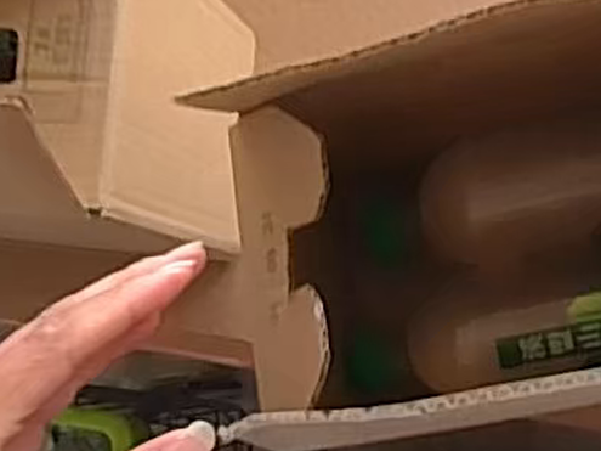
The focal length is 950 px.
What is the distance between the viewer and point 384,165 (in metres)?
0.481

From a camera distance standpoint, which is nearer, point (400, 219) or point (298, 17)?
point (400, 219)

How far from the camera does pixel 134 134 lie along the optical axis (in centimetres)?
42.5

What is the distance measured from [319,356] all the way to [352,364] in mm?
166

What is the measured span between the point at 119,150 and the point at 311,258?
0.390 ft

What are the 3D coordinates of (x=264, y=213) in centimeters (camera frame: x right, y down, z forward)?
(-1.3, -0.4, 36.2)

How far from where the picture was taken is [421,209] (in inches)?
18.88

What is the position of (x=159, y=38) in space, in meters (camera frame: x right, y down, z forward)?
(-0.063, -0.085, 0.448)

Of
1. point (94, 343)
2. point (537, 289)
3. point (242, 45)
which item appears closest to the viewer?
point (94, 343)

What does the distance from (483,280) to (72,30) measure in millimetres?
221

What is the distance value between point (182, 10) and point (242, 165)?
0.413 ft

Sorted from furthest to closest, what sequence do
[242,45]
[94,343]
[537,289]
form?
[242,45] > [537,289] > [94,343]

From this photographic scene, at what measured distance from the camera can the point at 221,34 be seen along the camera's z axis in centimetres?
51.4

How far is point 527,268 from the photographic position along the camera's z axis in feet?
1.500

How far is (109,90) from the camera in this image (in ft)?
1.325

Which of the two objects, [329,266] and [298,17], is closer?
[329,266]

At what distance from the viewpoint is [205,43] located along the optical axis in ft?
1.621

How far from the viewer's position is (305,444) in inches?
13.54

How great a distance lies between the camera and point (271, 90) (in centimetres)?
31.7

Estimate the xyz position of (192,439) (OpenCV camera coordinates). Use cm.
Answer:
(-3.0, 6.0, 27.1)

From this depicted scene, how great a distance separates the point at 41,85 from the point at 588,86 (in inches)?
9.47

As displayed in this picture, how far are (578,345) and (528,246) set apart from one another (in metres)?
0.059
